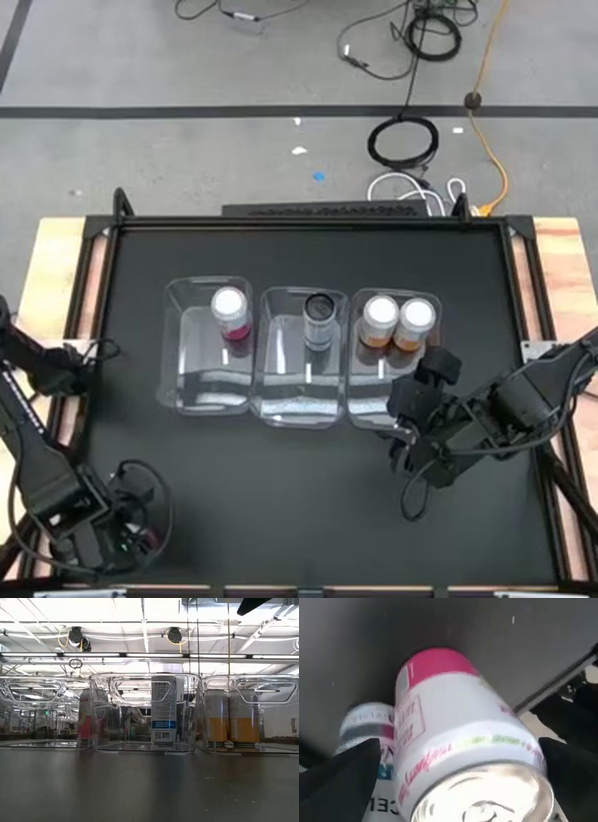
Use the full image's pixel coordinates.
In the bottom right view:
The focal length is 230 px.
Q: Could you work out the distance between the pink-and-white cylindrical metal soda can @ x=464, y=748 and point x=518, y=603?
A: 13.4 cm.
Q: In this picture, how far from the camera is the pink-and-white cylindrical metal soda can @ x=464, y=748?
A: 8.0 cm.
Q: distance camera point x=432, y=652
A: 16.4 cm.
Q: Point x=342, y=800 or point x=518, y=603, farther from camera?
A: Point x=518, y=603.
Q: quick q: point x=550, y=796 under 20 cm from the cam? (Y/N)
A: Y.
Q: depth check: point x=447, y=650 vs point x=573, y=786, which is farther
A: Point x=447, y=650.
